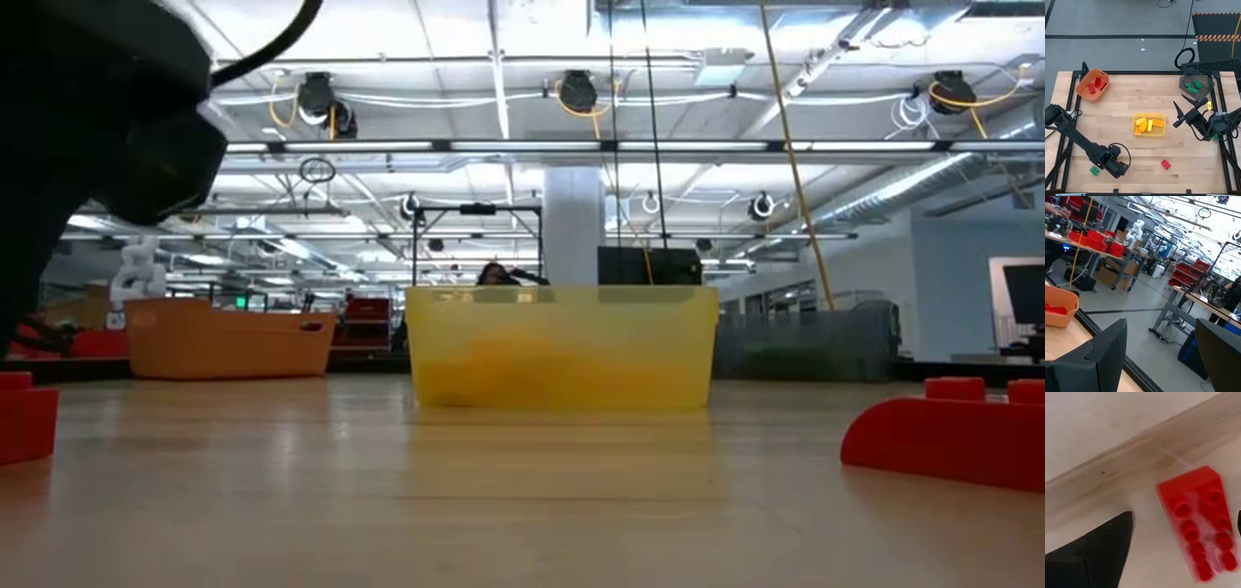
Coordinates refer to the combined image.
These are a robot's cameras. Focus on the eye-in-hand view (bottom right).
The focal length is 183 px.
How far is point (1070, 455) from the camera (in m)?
0.094
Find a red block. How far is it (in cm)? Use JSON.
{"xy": [1199, 520], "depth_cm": 9.6}
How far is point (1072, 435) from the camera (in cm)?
9.0
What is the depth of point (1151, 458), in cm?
10.1
